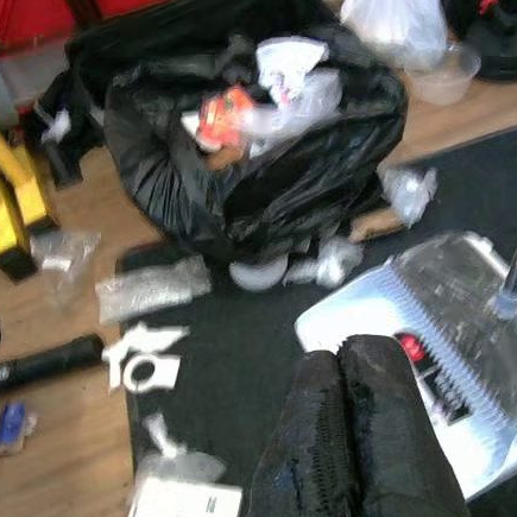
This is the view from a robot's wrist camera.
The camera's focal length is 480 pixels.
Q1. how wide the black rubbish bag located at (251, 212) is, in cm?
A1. 49 centimetres

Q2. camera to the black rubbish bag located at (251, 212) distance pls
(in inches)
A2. 32 inches

